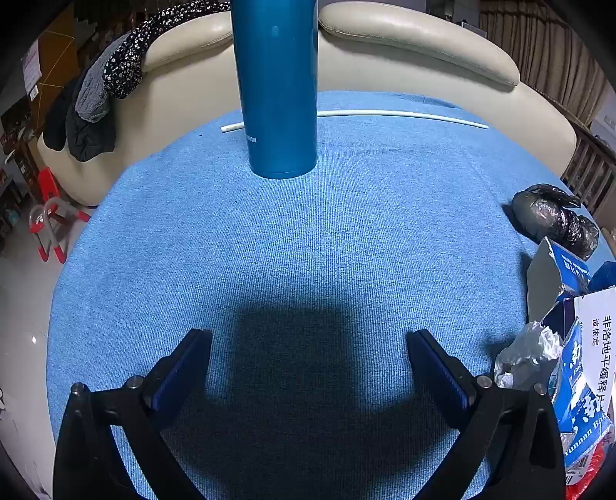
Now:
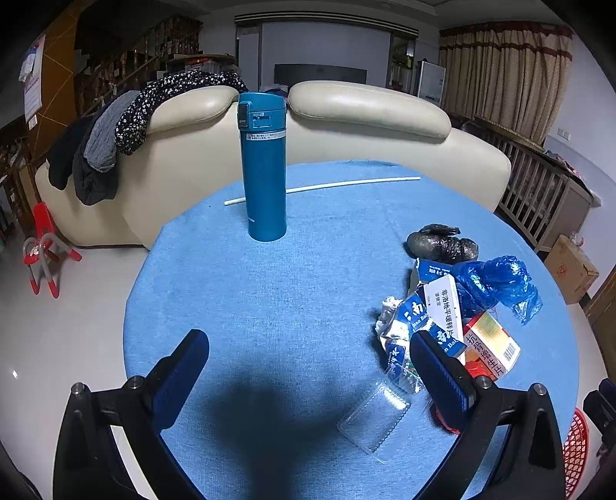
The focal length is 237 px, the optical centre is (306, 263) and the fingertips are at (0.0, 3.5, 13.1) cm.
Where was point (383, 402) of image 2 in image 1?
out of view
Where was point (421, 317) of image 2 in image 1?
[575, 370]
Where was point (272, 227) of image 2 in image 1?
[291, 156]
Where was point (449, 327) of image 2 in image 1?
[601, 389]
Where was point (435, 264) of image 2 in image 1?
[565, 252]
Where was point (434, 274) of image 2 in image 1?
[571, 273]
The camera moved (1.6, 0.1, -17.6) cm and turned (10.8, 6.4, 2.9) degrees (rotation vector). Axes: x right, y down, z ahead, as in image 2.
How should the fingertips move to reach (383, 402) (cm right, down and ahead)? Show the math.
In image 1: out of view, so can't triangulate
Depth ~ 20.1 cm
Right of the camera ~ 7.8 cm
Down from the camera ~ 14.1 cm
Offset = (right, down, depth) - fingertips = (7.8, 14.1, 20.1) - (0.0, 3.5, 13.1) = (7.8, 10.6, 7.0) cm
Between the fingers? no
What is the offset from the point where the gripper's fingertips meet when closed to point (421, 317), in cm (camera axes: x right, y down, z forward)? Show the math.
In image 1: (575, 370)
Lens distortion: too large to triangulate
Depth ~ 22.7 cm
Right of the camera ~ 12.2 cm
Down from the camera ~ 5.7 cm
Offset = (right, down, depth) - fingertips = (12.2, 5.7, 22.7) - (0.0, 3.5, 13.1) = (12.2, 2.2, 9.6) cm
Between the fingers? no
